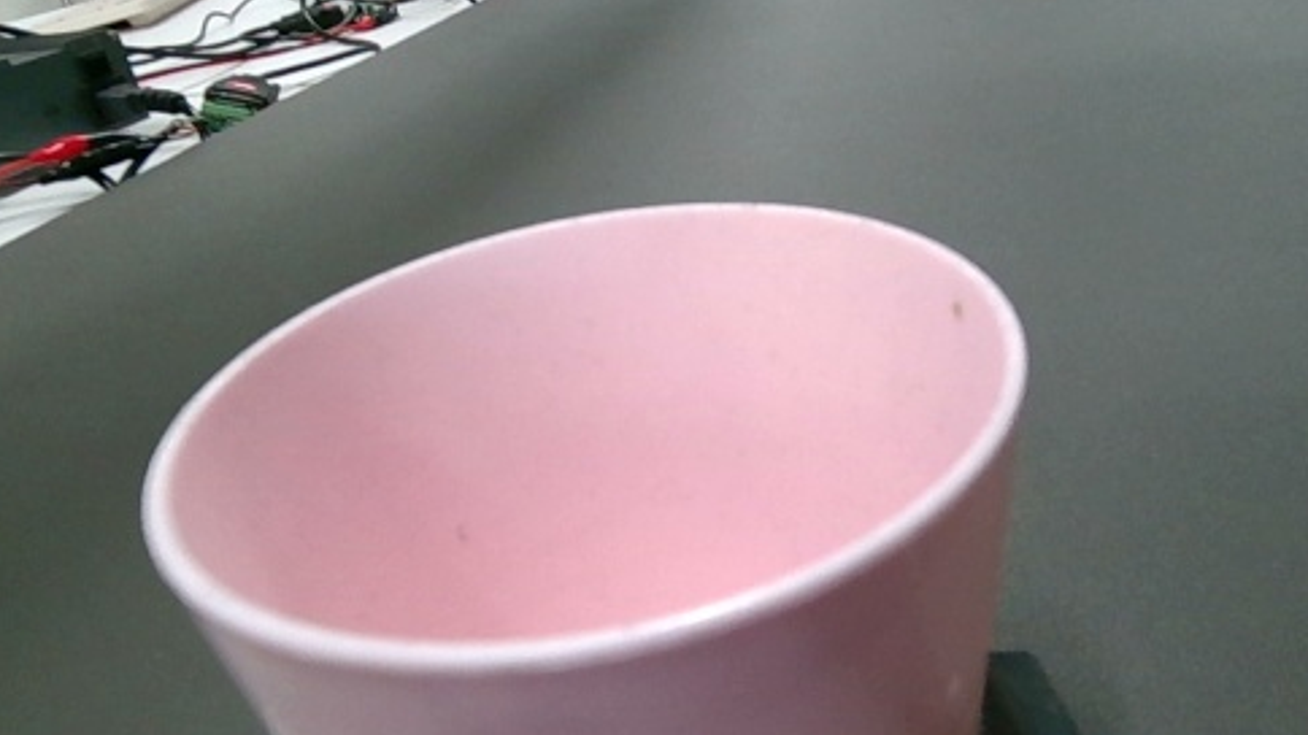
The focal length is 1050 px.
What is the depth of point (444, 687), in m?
0.086
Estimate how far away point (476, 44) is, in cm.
70.9
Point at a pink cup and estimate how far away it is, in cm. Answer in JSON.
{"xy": [582, 536], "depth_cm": 16.9}
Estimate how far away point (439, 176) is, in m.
0.441
